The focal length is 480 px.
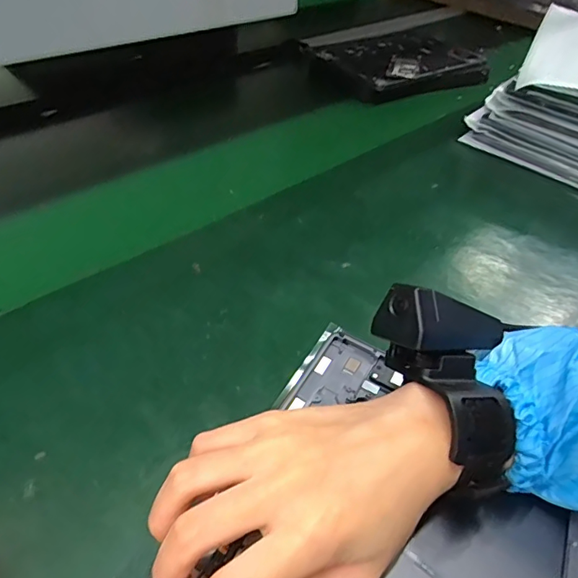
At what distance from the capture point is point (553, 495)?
239mm

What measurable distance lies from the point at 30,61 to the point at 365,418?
2.269 feet

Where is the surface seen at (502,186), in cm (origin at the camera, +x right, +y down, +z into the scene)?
(24.0, -11.5, 54.8)

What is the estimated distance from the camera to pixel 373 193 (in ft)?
1.589

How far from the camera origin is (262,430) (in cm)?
21.3

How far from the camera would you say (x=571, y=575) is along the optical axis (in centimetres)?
22.3

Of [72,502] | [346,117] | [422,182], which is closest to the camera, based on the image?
[72,502]

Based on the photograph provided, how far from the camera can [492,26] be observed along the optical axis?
3.448 feet

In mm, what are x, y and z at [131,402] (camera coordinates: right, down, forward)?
(-97, 70, 292)

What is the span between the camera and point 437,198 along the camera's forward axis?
0.493 m

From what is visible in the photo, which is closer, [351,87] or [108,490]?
[108,490]

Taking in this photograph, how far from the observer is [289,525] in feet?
0.573

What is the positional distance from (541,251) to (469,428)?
291 millimetres

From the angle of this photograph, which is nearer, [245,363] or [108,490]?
[108,490]

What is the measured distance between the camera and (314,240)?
416 mm

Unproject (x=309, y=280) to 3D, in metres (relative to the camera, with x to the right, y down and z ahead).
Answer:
(0.016, -0.007, 0.384)

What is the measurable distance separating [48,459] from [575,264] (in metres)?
0.443

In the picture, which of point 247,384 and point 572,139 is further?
point 572,139

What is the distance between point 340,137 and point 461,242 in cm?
25.8

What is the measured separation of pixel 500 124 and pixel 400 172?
0.491 feet

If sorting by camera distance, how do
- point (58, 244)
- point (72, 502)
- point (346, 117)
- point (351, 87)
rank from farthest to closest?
1. point (351, 87)
2. point (346, 117)
3. point (58, 244)
4. point (72, 502)

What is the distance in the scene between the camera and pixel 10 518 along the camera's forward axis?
0.237 meters

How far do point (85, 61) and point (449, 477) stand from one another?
2.357 feet
